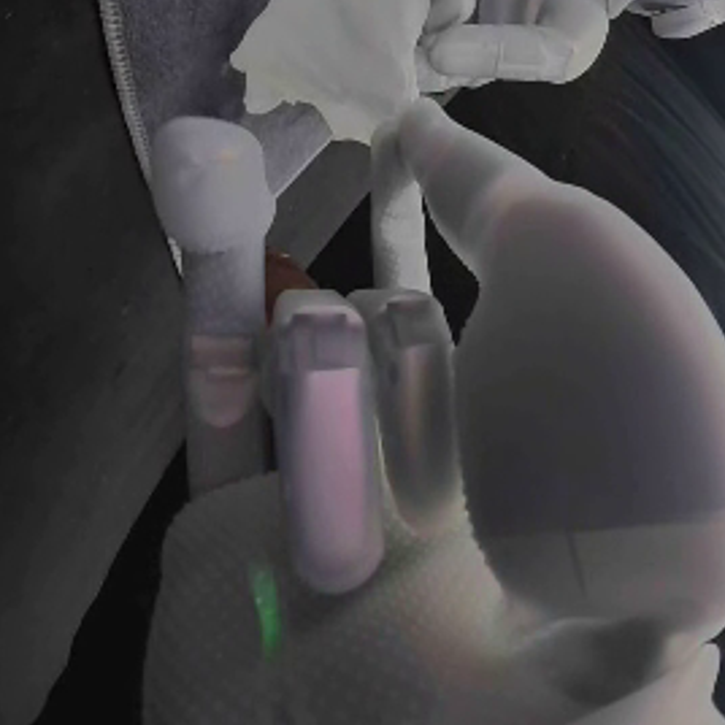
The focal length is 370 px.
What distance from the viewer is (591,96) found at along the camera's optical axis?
3.792 feet

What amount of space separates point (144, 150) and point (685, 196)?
1.895m

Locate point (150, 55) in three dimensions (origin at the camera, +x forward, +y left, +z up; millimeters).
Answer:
(101, 82, 79)

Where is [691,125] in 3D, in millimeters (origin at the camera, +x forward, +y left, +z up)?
(1255, -1817, 1002)

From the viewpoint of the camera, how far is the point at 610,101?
1166mm

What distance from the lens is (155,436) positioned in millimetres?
307

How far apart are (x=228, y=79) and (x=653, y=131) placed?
6.282 feet

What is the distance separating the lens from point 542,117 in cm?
108.1

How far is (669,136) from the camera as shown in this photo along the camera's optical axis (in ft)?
3.899

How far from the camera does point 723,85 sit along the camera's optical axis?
1.227m

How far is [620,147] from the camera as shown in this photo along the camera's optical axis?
111.1 centimetres

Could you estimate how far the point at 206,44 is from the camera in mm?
118

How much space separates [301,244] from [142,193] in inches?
9.17

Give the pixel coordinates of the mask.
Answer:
[350,1]
